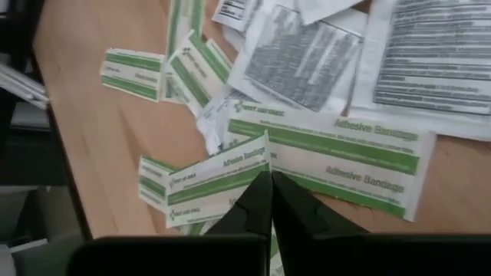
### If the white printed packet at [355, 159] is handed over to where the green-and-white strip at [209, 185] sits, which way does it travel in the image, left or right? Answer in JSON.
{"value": "left"}

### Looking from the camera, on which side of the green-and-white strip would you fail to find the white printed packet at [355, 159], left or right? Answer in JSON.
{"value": "left"}

